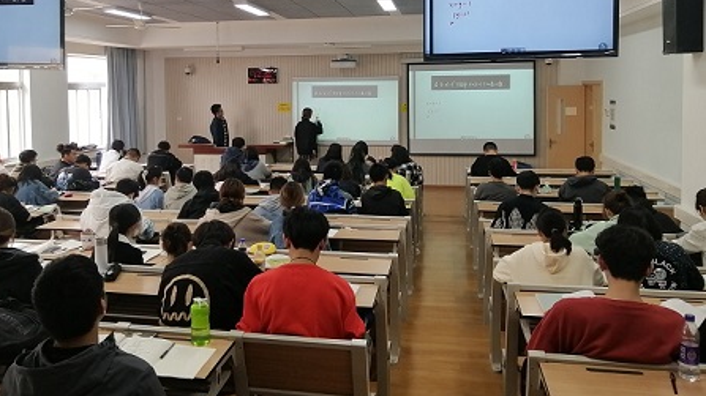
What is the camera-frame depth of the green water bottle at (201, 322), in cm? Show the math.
Opposite edges: (199, 297), (201, 346)
True size across the line of sight: about 20.8 cm
Size in the image = sqrt((201 - 199)^2 + (346 - 297)^2) = 49 px
Focal length: about 620 px
Depth = focal length * true size / size in the image = 620 * 20.8 / 49 = 263.2 cm
